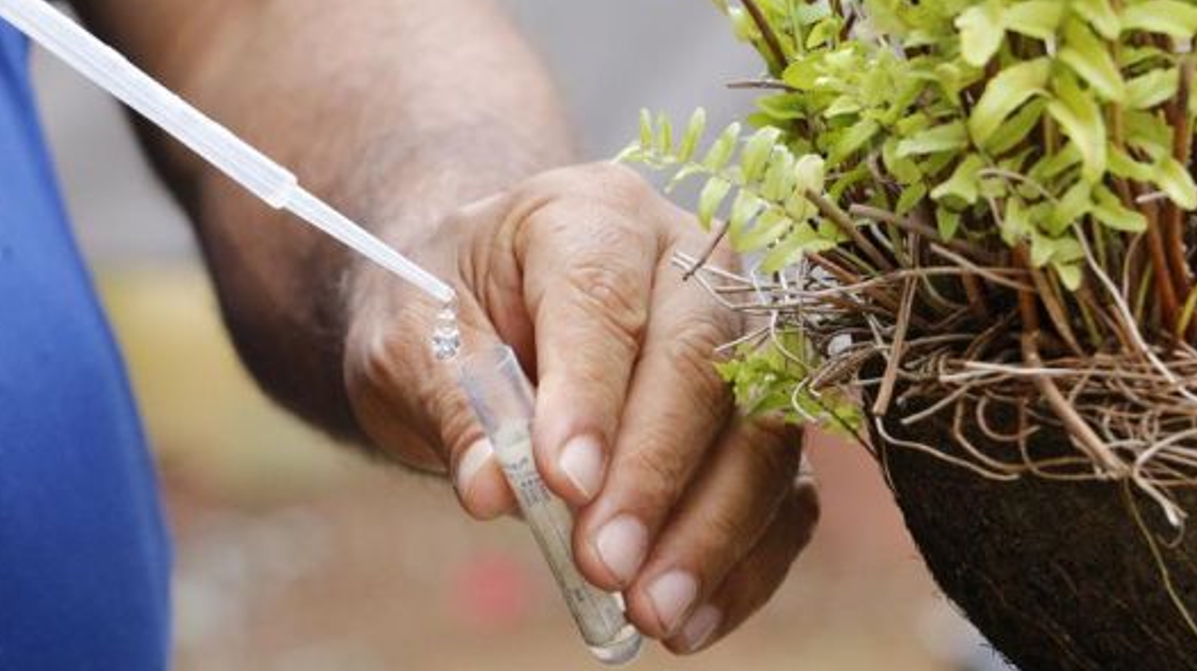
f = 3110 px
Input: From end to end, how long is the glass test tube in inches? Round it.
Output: 3 inches.
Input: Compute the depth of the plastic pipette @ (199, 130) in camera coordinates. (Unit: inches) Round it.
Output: 26 inches.
